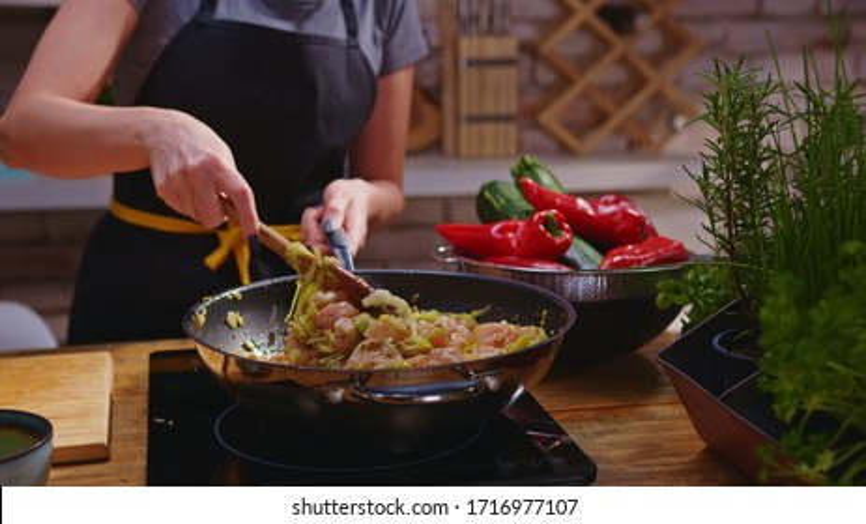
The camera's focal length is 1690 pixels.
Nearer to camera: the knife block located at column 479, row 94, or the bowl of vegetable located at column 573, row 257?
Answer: The bowl of vegetable
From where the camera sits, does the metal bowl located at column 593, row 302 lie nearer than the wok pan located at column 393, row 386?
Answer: No
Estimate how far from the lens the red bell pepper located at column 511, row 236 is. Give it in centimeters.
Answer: 173.5 cm
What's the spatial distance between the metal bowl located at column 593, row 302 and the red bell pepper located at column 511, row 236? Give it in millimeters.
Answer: 156 mm
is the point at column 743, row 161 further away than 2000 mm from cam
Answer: No
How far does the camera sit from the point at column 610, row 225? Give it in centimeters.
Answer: 178.3 cm
